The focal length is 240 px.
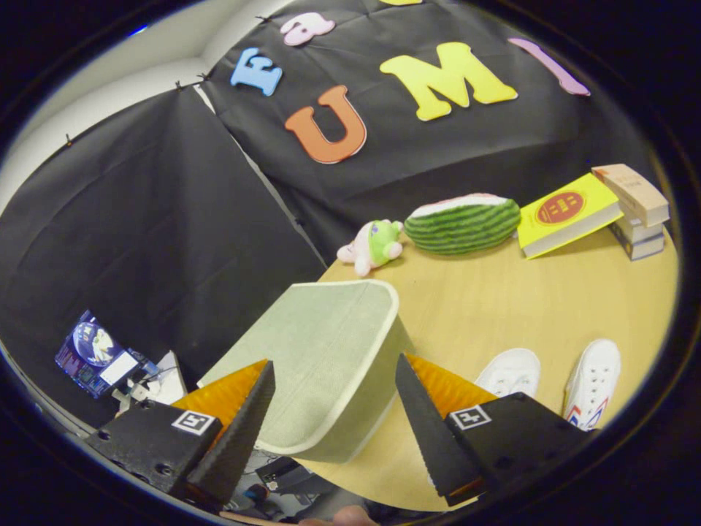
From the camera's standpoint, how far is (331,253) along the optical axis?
1.146m

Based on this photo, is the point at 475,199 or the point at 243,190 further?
the point at 243,190

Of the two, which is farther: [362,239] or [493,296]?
[362,239]

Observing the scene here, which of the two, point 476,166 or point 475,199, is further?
point 476,166

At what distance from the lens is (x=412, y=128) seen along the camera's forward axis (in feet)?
2.012

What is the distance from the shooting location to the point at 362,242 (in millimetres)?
686

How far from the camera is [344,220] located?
991 millimetres

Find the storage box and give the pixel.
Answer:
(322, 359)

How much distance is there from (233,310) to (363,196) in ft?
2.678

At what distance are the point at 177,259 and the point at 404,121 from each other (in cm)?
109.0

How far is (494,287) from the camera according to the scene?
0.405 m

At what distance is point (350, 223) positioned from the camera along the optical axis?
99.1 cm

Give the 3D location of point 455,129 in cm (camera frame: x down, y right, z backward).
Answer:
(-46.5, 33.4, -55.2)

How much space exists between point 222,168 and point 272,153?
24.8cm

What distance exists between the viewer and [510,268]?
1.377 feet

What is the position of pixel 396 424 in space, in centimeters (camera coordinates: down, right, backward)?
(26.6, 7.4, -25.7)

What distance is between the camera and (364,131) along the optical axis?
687 millimetres

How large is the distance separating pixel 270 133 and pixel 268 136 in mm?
22
